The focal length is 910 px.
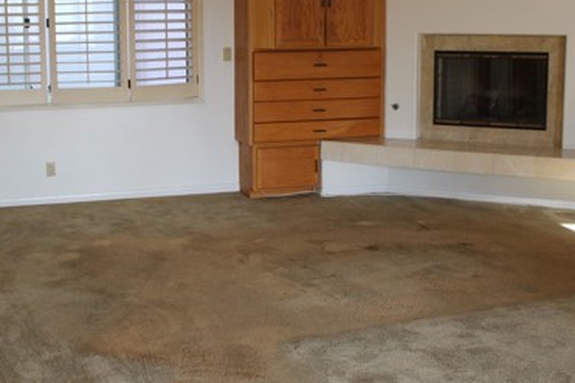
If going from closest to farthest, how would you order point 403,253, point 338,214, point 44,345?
point 44,345
point 403,253
point 338,214

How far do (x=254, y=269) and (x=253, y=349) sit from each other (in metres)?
1.18

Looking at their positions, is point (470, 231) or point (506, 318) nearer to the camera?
point (506, 318)

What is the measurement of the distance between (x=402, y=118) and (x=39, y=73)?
2707mm

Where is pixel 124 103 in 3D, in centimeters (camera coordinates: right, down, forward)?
(-119, -65, 664)

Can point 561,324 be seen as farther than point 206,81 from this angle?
No

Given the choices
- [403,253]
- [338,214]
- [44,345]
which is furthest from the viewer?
[338,214]

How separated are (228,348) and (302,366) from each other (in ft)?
1.20

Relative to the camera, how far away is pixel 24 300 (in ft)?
14.7

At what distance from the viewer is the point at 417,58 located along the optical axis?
6.84m

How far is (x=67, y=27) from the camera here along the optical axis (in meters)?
6.40

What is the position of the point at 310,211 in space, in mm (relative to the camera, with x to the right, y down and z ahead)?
(160, 139, 6406)

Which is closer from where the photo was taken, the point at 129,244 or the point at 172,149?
the point at 129,244

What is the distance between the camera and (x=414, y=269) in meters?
5.05

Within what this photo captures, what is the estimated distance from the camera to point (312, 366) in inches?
146

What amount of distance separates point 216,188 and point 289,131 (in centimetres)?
74

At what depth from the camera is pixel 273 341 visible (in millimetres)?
3973

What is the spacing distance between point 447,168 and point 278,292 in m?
2.26

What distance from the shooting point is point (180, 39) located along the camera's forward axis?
6700mm

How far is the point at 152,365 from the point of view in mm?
3705

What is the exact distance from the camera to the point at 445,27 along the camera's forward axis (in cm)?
669

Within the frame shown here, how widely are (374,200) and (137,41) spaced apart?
2.09 metres

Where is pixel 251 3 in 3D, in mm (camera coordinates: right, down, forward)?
(-256, -1349, 6510)
